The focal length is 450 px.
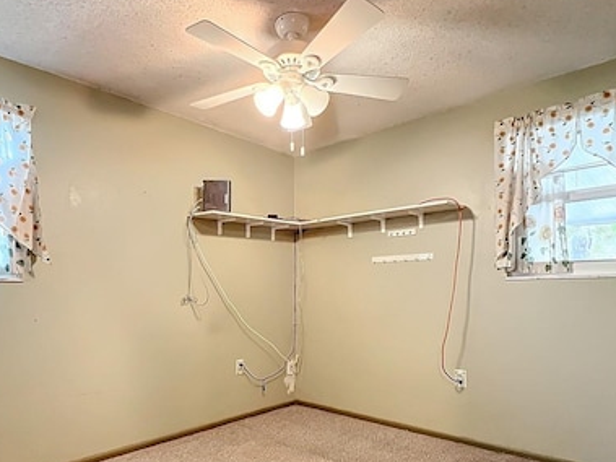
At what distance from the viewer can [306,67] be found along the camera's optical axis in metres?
2.12

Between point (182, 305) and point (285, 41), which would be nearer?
point (285, 41)

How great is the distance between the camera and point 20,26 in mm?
2222

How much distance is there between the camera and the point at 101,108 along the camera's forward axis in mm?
2912

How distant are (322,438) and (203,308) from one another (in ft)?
4.35

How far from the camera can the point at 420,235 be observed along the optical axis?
3.55 m

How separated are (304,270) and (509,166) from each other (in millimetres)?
1905

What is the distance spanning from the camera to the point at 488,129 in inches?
130

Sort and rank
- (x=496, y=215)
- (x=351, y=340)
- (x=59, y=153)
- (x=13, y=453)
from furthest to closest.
(x=351, y=340), (x=496, y=215), (x=59, y=153), (x=13, y=453)

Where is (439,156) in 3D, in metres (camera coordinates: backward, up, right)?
(-3.52, 0.51, 0.95)

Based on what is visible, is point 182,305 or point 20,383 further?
point 182,305

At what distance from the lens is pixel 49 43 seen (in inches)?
93.6

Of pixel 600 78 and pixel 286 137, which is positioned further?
pixel 286 137

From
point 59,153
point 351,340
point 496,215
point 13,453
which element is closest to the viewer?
point 13,453

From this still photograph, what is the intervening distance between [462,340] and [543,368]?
0.52 m

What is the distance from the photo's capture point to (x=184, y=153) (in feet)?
11.3

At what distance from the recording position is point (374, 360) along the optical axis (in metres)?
3.64

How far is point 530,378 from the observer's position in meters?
2.92

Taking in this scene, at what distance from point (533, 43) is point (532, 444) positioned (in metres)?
2.36

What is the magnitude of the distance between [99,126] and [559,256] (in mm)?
3001

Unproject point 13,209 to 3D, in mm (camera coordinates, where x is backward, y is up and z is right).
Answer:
(-2341, 115, -1623)

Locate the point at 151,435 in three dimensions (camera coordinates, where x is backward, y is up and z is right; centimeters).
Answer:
(-291, -145, -111)

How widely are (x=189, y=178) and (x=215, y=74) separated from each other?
90 centimetres
